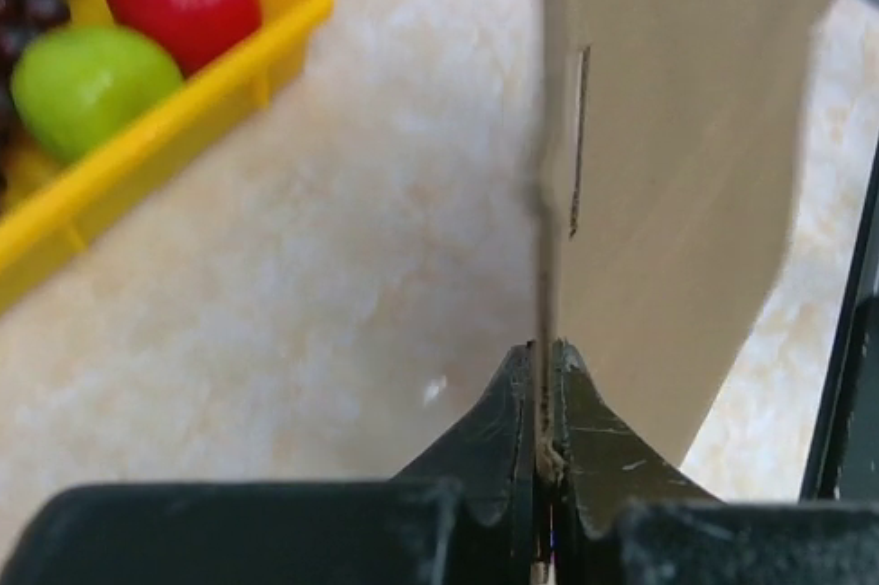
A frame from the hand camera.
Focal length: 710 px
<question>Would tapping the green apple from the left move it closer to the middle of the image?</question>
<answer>yes</answer>
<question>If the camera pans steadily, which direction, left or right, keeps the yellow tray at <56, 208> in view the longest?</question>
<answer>left</answer>
